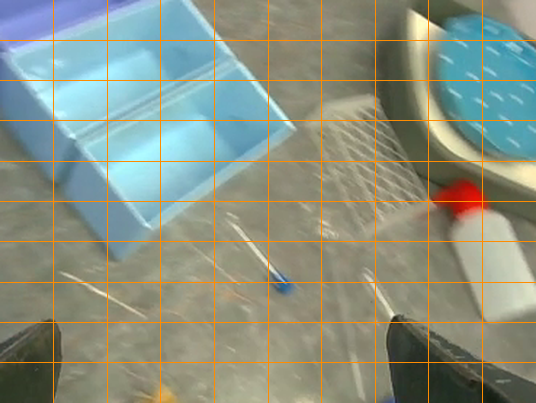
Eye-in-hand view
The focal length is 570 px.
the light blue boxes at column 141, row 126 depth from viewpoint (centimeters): 44.8
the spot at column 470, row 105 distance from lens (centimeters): 67.2
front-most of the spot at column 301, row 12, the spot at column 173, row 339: spot at column 173, row 339
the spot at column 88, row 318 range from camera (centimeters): 40.3
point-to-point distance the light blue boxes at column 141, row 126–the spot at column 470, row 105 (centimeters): 39.9
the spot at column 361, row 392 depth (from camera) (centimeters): 49.1
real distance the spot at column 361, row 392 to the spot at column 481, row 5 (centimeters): 68.6
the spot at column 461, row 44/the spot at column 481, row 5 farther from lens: spot at column 481, row 5
